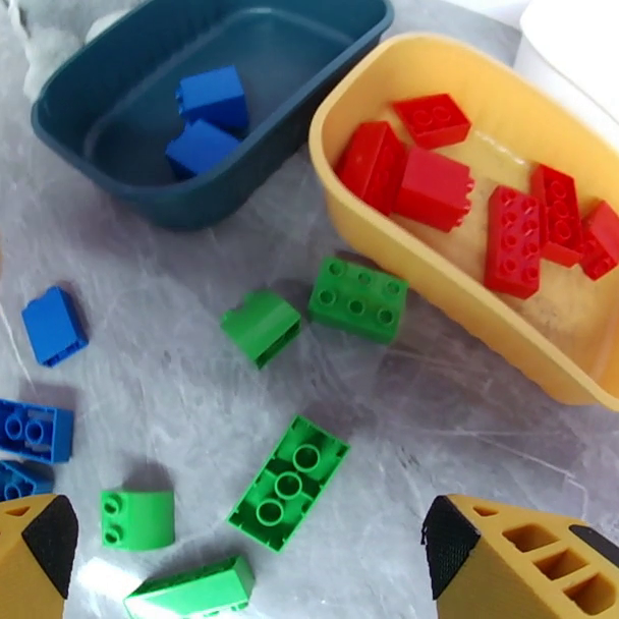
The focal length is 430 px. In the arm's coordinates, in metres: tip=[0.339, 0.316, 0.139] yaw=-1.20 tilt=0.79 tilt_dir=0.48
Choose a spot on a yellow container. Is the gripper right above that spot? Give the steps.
Yellow container: at (573, 338)
Where the gripper would land: (278, 485)
Error right in the picture: about 0.190 m
Error up in the picture: about 0.066 m
Picture right, in the arm's axes = (cos(yaw), sin(yaw)) = (cos(-1.20), sin(-1.20)) = (0.362, -0.932)
Picture up, in the arm's axes = (-sin(yaw), cos(yaw)) = (0.932, 0.362)
Move = error right * picture right + error up * picture up = 0.190 * (0.362, -0.932) + 0.066 * (0.932, 0.362) = (0.130, -0.153) m
Target = tip + move = (0.339, 0.316) + (0.130, -0.153) = (0.469, 0.163) m
Length of the move = sqrt(0.130^2 + (-0.153)^2) = 0.201 m
Lined up (within 0.02 m)? 0.201 >= 0.02, so no
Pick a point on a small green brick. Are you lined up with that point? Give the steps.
Small green brick: at (358, 299)
Where the gripper would land: (278, 485)
Error right in the picture: about 0.042 m
Error up in the picture: about 0.090 m
Picture right, in the arm's axes = (cos(yaw), sin(yaw)) = (cos(-1.20), sin(-1.20)) = (0.362, -0.932)
Picture up, in the arm's axes = (-sin(yaw), cos(yaw)) = (0.932, 0.362)
Move = error right * picture right + error up * picture up = 0.042 * (0.362, -0.932) + 0.090 * (0.932, 0.362) = (0.099, -0.007) m
Target = tip + move = (0.339, 0.316) + (0.099, -0.007) = (0.438, 0.309) m
Length of the move = sqrt(0.099^2 + (-0.007)^2) = 0.099 m
Lined up (within 0.02 m)? 0.099 >= 0.02, so no
